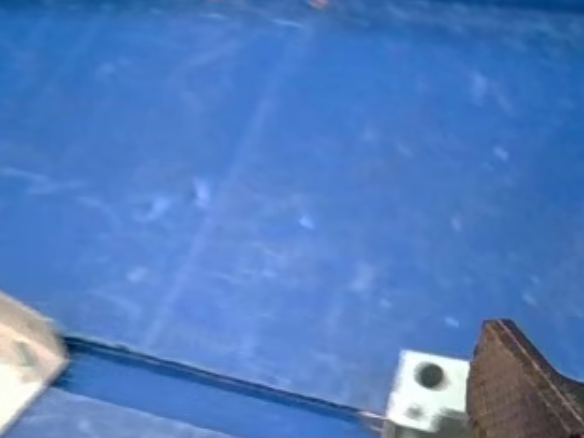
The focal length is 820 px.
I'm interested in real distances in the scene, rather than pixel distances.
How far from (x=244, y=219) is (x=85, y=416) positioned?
9.5 centimetres

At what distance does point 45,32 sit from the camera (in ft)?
1.28

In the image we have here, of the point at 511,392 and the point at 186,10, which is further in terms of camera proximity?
the point at 186,10

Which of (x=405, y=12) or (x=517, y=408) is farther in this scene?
(x=405, y=12)

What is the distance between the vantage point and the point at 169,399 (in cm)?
24.6

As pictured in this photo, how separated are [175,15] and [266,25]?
0.04 meters

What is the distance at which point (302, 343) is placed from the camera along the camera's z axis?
26.1cm

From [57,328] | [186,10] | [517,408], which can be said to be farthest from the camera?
[186,10]

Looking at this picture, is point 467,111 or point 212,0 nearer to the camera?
point 467,111

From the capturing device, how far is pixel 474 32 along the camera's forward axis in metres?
0.37

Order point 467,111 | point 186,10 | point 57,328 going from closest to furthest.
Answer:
point 57,328 < point 467,111 < point 186,10

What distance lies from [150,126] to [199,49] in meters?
0.05

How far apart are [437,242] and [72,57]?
19.1 cm

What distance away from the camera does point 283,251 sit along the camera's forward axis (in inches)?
11.35

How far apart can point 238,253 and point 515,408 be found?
16.1 centimetres

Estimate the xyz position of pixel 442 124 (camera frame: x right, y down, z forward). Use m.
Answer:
(0.056, -0.035, 0.332)

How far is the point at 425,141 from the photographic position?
32.6cm

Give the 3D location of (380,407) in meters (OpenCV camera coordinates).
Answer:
(0.025, 0.056, 0.245)

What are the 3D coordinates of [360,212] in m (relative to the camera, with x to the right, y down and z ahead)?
(0.023, -0.002, 0.300)

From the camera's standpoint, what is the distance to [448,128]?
0.33 meters

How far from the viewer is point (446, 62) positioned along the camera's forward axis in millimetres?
359

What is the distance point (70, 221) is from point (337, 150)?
0.347 feet

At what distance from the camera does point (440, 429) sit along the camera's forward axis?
221 mm
